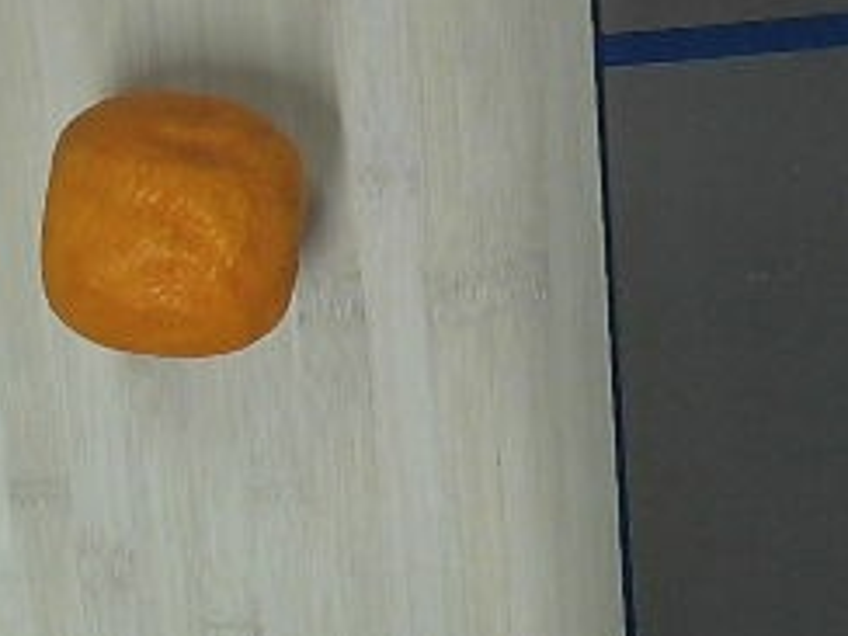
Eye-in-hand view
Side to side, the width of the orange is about 2.7 inches.
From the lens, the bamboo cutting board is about 19.7 inches away.
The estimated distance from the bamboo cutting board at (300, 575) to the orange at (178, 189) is 5.7 inches.
